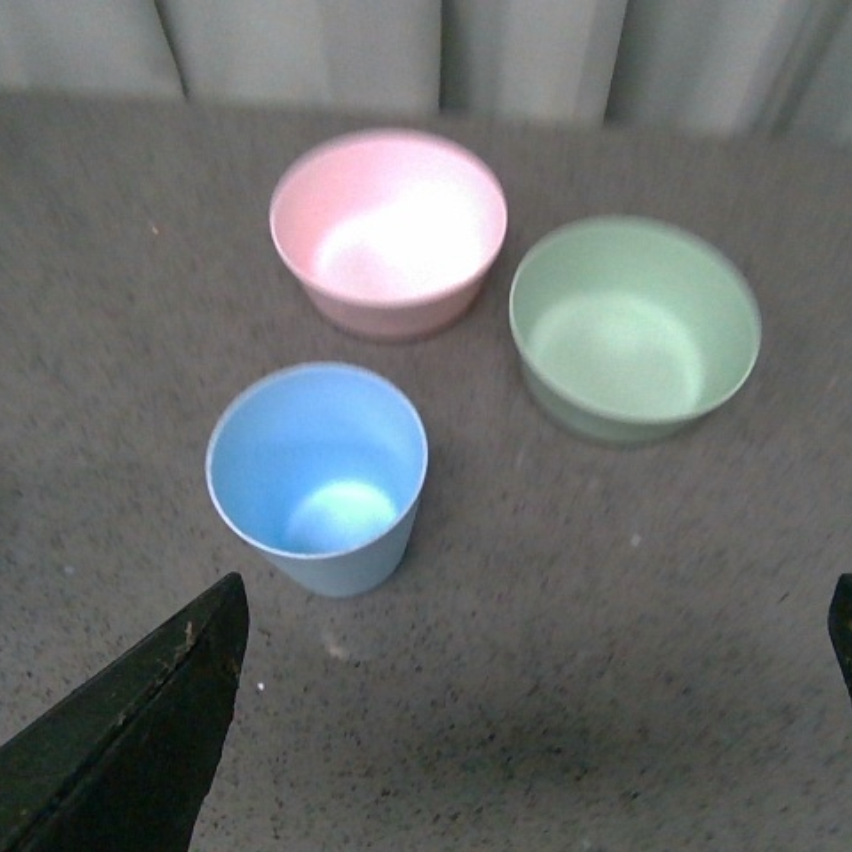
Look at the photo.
The green bowl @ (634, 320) within 63 cm of the fingers' ends?
Answer:
yes
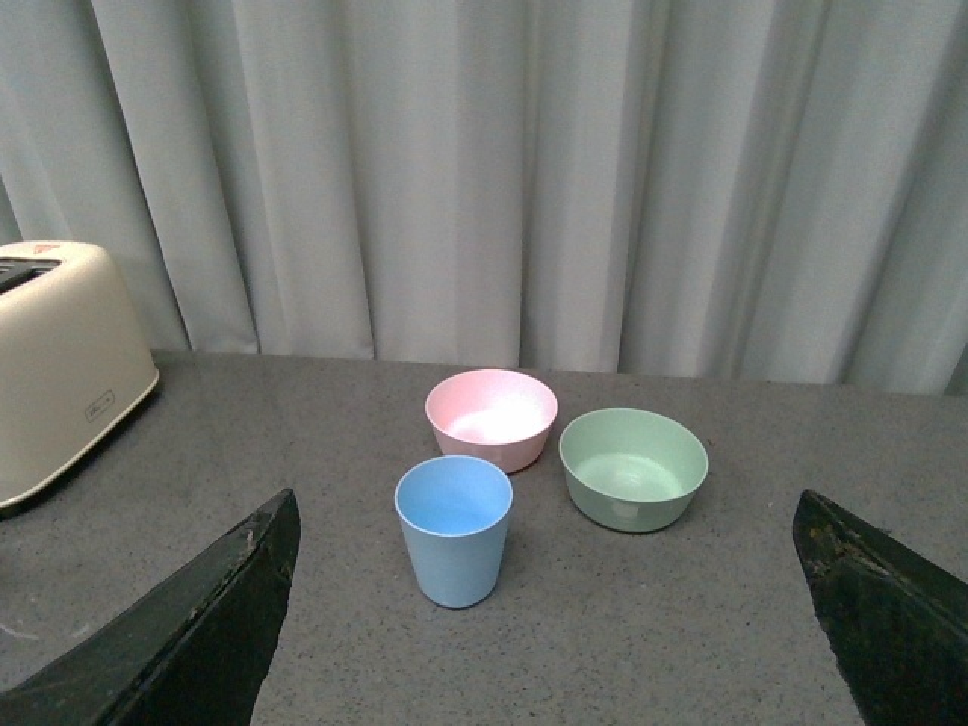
The cup @ (451, 499) within 25 cm of the fingers' ends?
Answer:
no
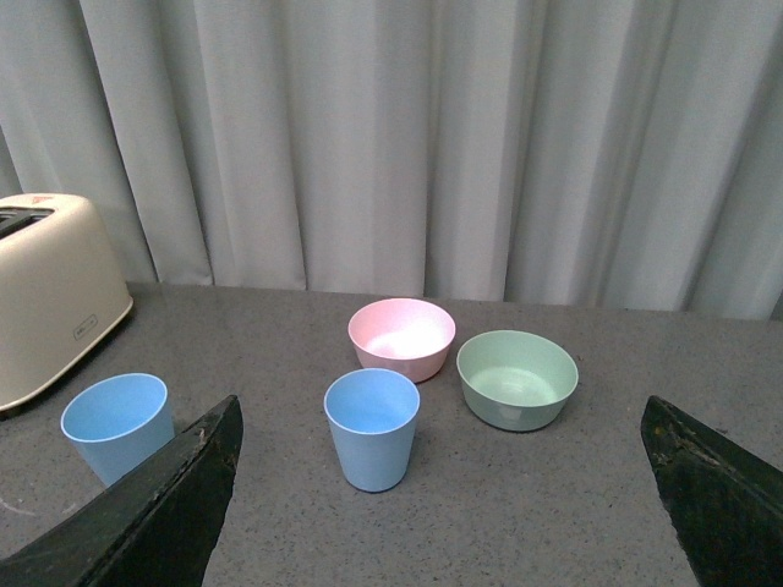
The cup @ (371, 404) within 80 cm of the fingers' ends?
Answer:
yes
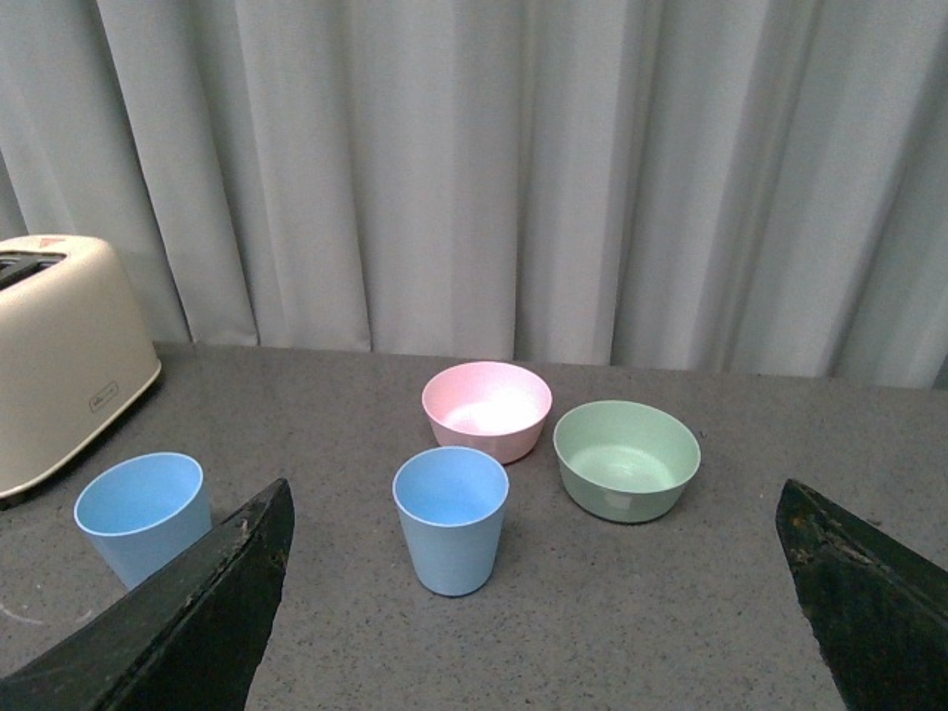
The cup @ (449, 489) within 50 cm of the fingers' ends?
Answer:
yes
